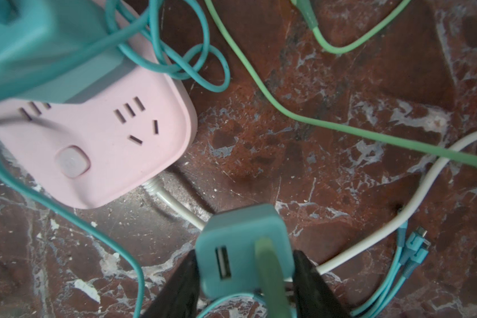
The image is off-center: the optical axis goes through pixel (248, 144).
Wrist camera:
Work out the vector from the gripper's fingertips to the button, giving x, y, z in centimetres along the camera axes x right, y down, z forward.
[-9.5, -4.5, 1.3]

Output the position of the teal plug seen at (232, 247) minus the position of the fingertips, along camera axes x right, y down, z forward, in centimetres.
[-0.4, -1.1, -1.3]

